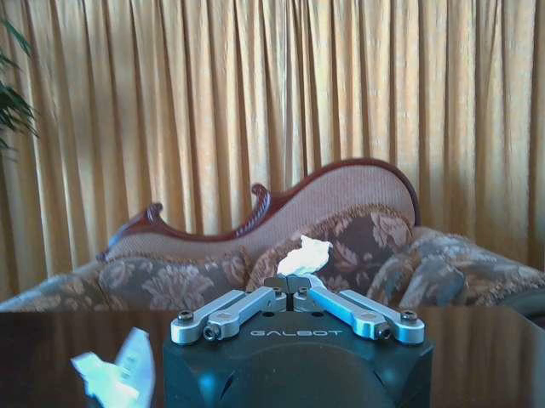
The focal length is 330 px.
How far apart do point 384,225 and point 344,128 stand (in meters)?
1.01

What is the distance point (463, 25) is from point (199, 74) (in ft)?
5.66

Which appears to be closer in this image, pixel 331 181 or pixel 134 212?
pixel 331 181

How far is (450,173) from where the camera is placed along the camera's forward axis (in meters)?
2.20

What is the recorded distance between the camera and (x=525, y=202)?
7.036ft

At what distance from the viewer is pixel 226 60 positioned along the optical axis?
219.3cm

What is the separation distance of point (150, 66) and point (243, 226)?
4.365 feet

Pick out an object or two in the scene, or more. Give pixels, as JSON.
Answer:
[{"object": "small white crumpled scrap", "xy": [306, 254]}]

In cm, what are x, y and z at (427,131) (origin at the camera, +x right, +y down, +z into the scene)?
(103.4, -49.3, 217.8)

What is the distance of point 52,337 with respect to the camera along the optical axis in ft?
1.60

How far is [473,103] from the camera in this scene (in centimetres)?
213.3

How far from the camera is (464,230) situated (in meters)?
2.18

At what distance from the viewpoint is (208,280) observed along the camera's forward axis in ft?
4.94

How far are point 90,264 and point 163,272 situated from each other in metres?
0.49

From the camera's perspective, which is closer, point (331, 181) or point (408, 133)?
point (331, 181)

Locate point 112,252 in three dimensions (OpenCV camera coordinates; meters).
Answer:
(-0.825, 0.242, 1.747)

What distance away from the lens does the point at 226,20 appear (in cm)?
216.9

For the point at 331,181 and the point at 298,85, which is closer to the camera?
the point at 331,181
